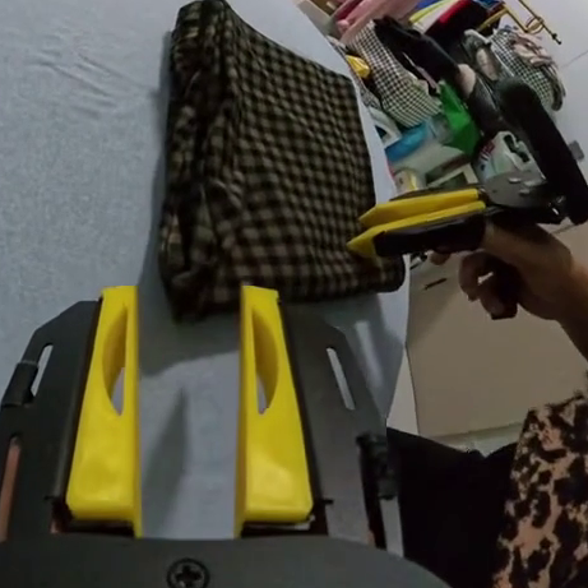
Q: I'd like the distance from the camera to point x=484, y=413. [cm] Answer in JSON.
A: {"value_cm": 223.6}
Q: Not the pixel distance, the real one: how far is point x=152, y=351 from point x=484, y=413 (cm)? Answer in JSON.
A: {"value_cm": 255.5}
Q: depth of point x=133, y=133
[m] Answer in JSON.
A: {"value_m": 0.265}
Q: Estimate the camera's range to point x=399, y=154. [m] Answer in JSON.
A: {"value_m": 1.991}
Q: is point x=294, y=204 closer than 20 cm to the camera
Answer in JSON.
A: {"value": false}
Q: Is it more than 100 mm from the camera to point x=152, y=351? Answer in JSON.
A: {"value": true}
